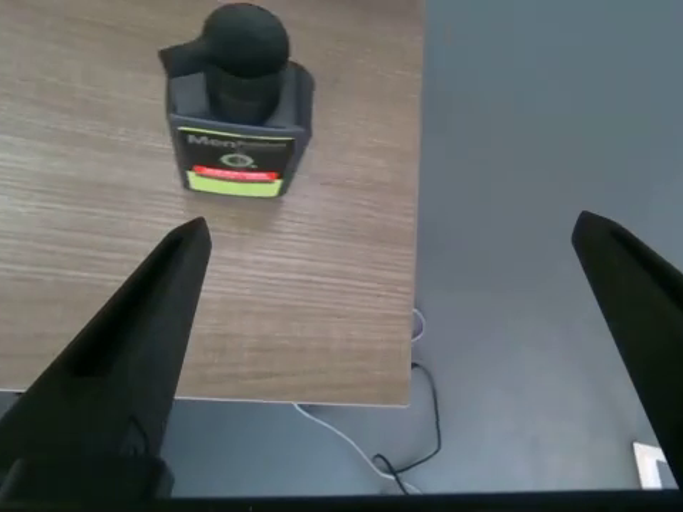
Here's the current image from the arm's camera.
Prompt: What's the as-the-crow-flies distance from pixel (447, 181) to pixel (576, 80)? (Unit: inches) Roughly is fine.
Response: 22 inches.

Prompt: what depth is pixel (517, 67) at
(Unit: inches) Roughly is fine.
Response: 50 inches.

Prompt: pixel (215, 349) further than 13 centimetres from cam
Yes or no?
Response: Yes.

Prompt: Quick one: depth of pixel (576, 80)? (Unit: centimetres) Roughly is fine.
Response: 132 centimetres.

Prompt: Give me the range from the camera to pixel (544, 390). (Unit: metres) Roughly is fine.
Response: 1.12 metres.

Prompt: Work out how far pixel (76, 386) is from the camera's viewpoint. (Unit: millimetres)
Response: 74 millimetres.

